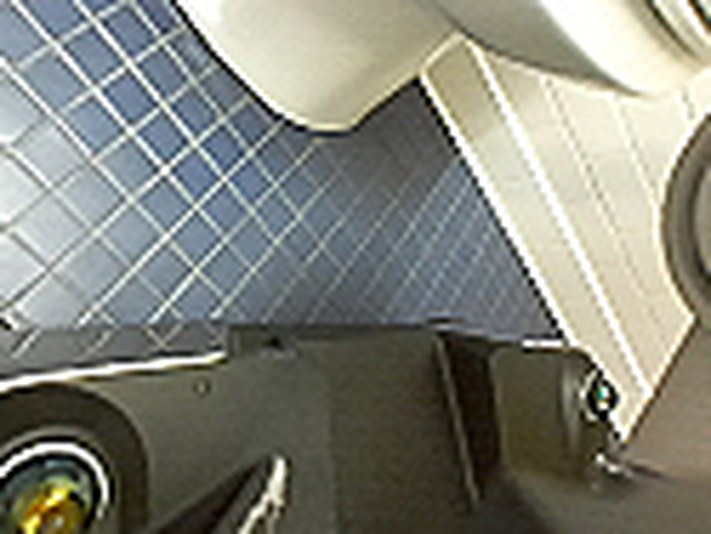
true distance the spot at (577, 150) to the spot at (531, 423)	0.60 metres
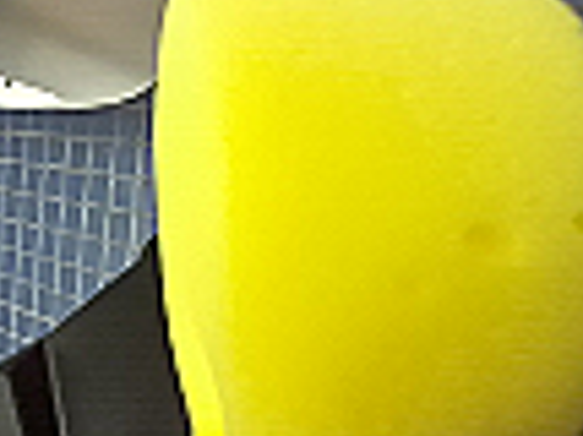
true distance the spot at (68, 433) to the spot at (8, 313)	0.51 metres
